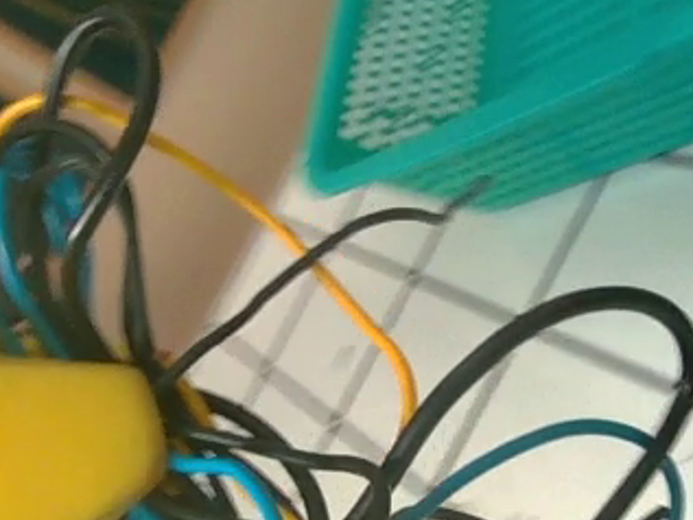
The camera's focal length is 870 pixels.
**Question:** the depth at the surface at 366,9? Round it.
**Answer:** 51 centimeters

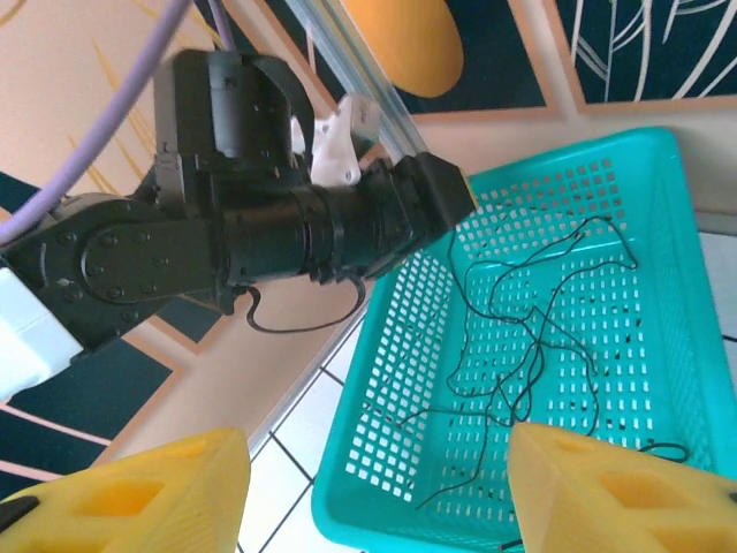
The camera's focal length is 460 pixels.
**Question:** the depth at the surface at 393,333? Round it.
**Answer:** 43 centimeters

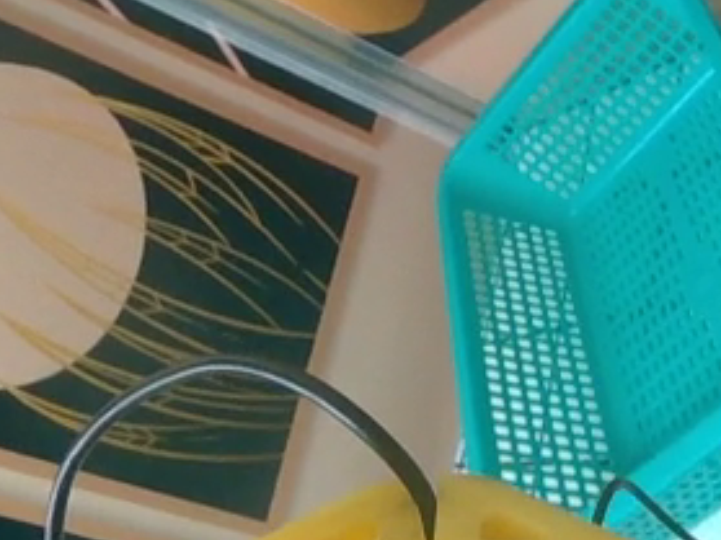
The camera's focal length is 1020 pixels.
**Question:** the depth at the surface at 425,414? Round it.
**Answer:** 91 centimeters

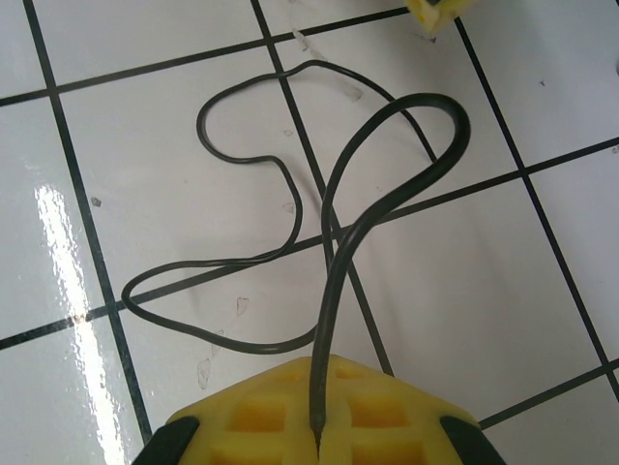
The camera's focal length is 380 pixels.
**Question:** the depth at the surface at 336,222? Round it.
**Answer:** 17 centimeters

